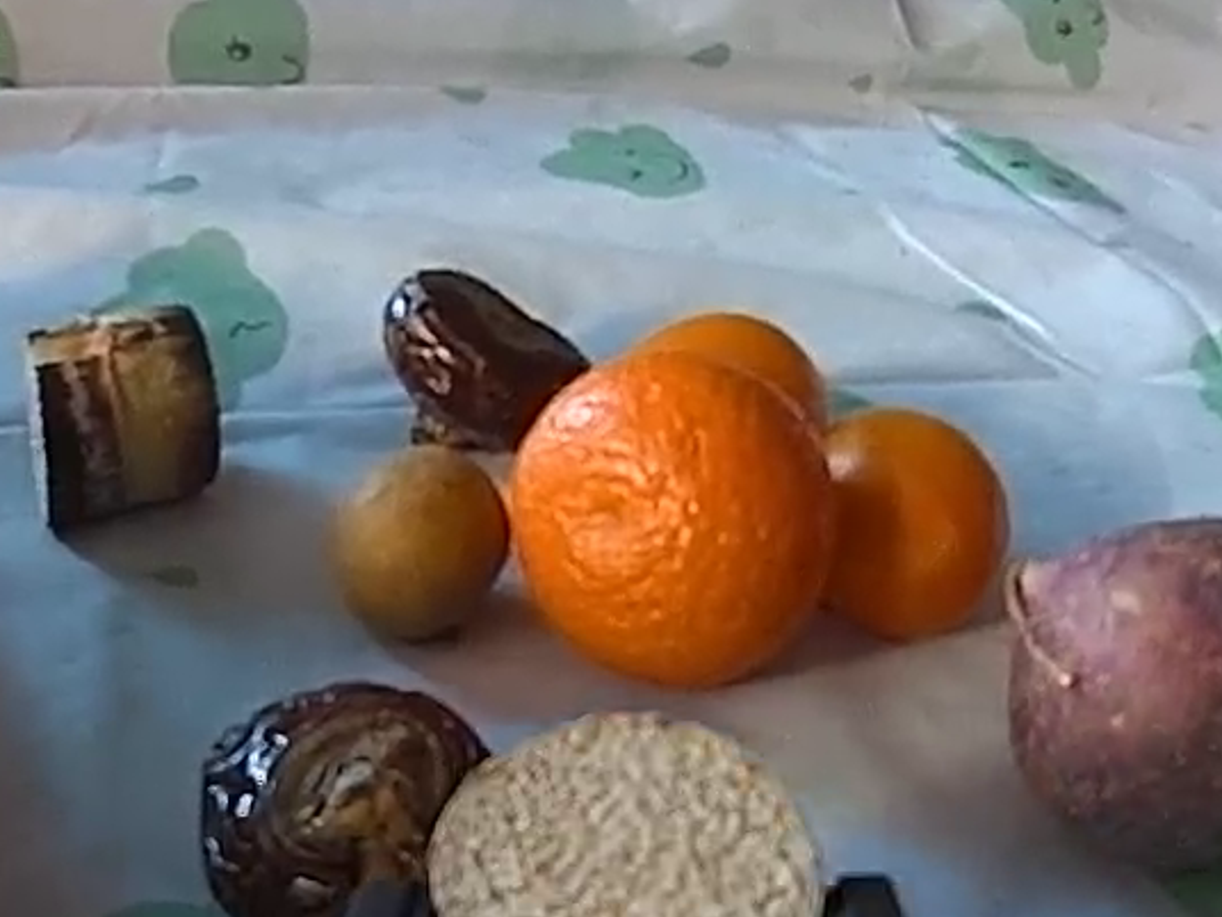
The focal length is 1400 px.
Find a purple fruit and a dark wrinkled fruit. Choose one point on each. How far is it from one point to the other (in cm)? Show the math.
Purple fruit: pixel (1188, 658), depth ≈ 15.4 cm
Dark wrinkled fruit: pixel (327, 792), depth ≈ 14.7 cm
Gap across the image ≈ 9.9 cm
Depth gap = 15.4 - 14.7 = 0.7 cm
Straight-line distance = √(gap across the image² + depth gap²) = √(9.9² + 0.7²) = 9.9 cm
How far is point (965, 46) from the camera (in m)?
0.449
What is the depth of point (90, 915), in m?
0.155
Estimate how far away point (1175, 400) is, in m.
0.282
